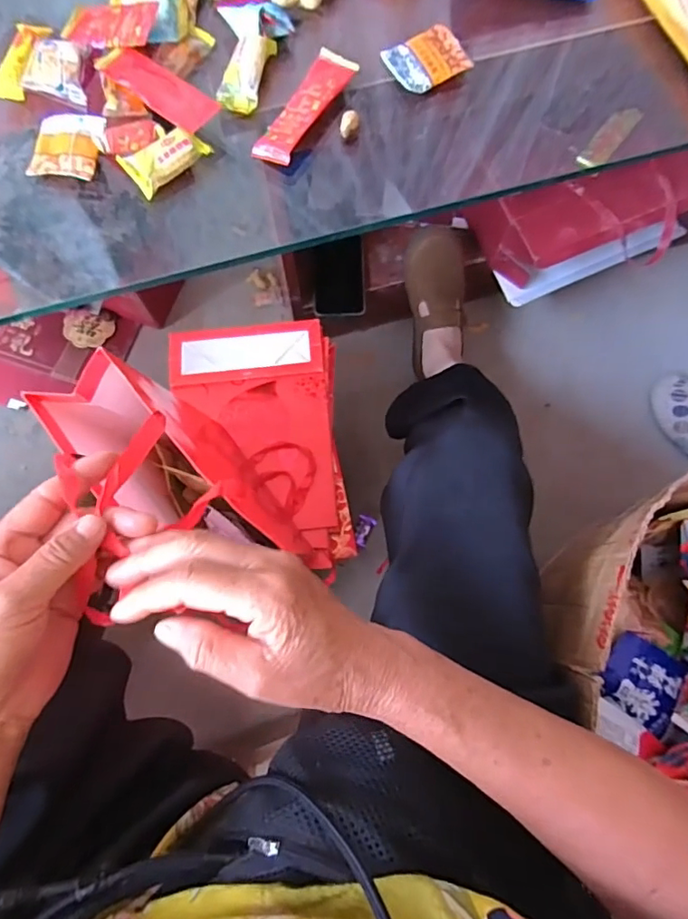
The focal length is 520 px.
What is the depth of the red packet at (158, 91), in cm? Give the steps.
Edge pixels: (106, 55), (208, 122)
True span ≈ 9.4 cm
Span in the image = √((208 - 106)² + (122 - 55)²) = 122 px
Distance from the camera = focal length × true span / span in the image = 520 × 9.4 / 122 = 40.1 cm
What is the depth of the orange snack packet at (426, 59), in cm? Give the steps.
Edge pixels: (393, 77), (460, 43)
True span ≈ 6.0 cm
Span in the image = √((460 - 393)² + (77 - 43)²) = 75 px
Distance from the camera = focal length × true span / span in the image = 520 × 6.0 / 75 = 41.6 cm
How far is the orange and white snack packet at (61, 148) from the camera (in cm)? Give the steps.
Edge pixels: (34, 148), (104, 148)
True span ≈ 5.5 cm
Span in the image = 104 - 34 = 70 px
Distance from the camera = focal length × true span / span in the image = 520 × 5.5 / 70 = 40.9 cm
